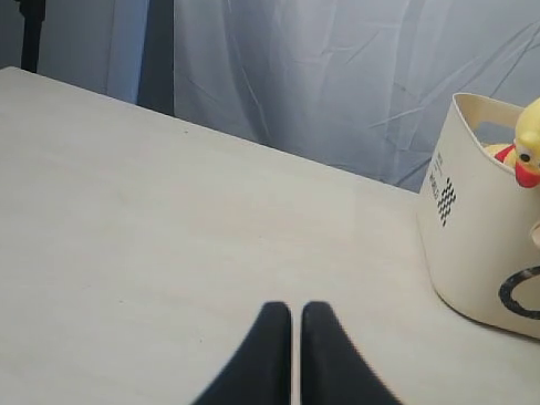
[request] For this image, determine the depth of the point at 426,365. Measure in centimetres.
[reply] 41.9 centimetres.
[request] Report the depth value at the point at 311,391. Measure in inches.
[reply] 3.6 inches.
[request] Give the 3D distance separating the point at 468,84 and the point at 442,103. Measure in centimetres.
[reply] 4.4 centimetres.
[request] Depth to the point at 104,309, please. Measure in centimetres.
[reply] 39.1 centimetres.
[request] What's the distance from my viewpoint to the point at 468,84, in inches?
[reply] 30.0 inches.
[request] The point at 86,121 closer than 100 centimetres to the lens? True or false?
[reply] True.
